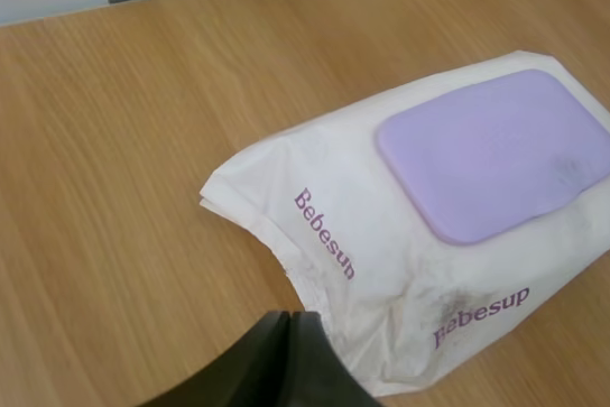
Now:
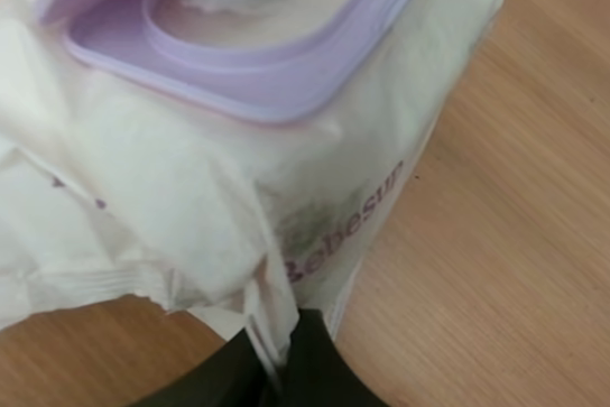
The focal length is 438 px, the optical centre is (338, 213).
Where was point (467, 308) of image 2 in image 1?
[550, 374]
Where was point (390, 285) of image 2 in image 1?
[494, 339]
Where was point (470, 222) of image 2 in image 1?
[572, 309]
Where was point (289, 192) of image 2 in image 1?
[443, 279]
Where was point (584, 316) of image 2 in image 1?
out of view
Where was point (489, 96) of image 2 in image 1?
out of view
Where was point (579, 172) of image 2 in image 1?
out of view
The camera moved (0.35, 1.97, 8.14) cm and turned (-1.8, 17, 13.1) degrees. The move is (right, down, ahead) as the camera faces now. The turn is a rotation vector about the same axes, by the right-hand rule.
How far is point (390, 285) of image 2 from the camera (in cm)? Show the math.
Match in image 1: (494, 339)
Lens distortion: small
With the camera's turn undone = (494, 339) rotated by (1.8, -17, -13.1) degrees = (379, 295)
Parallax in x = 379 − 390 = -11 px
Pixels from centre = 379 − 338 = 41 px
Depth = (focal length × move right − pixels from centre × move ahead) / parallax = (438 × 0.35 − 41 × 8.14) / (-11) = (153.3 − 333.74) / (-11) = -180.44 / (-11) = 16.4 cm
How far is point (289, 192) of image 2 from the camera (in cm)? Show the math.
Match in image 1: (443, 279)
Lens distortion: small
With the camera's turn undone = (443, 279) rotated by (1.8, -17, -13.1) degrees = (322, 253)
Parallax in y = 253 − 192 = 61 px
Pixels from centre = 253 − 213 = 40 px
Depth = (focal length × move down − pixels from centre × move ahead) / parallax = (438 × 1.97 − 40 × 8.14) / 61 = (862.86 − 325.6) / 61 = 537.26 / 61 = 8.8 cm
